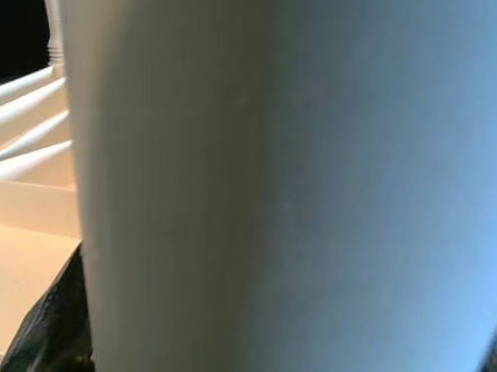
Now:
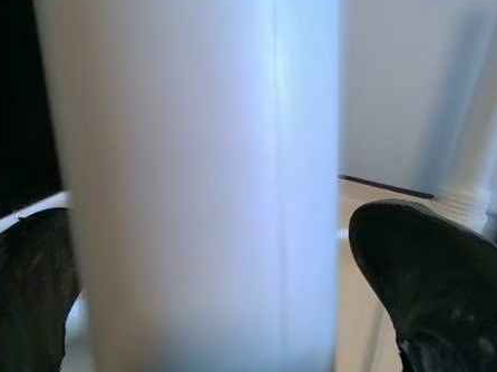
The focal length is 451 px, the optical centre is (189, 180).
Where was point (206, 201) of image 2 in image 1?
out of view
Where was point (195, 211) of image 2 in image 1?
out of view
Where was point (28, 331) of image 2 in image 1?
on the gripper
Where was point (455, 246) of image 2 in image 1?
on the gripper
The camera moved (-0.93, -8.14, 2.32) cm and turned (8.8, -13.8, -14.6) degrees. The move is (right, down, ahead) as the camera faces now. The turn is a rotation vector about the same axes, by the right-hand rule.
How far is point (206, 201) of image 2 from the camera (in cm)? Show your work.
In image 1: out of view, so can't triangulate
Depth by eye ~ 6.3 cm
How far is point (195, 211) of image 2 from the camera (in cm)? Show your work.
In image 1: out of view, so can't triangulate
Depth by eye ~ 6.3 cm
